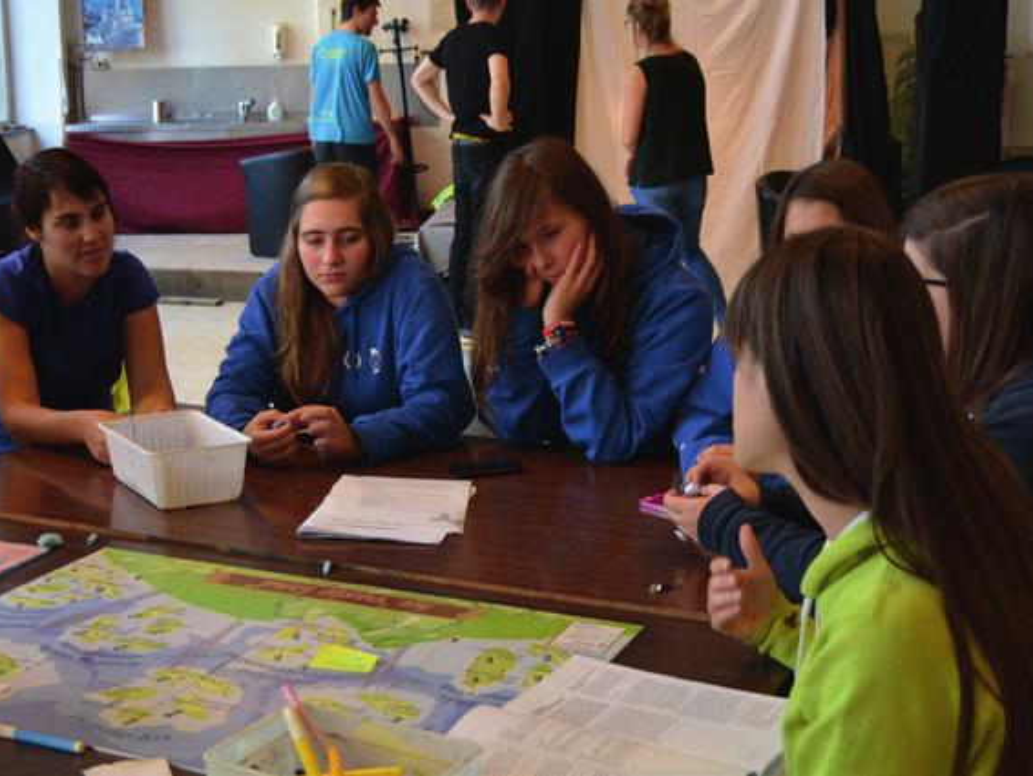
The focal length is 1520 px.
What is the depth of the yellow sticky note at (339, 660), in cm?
167.2
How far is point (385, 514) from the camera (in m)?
2.223
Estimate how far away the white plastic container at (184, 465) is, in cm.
228.5
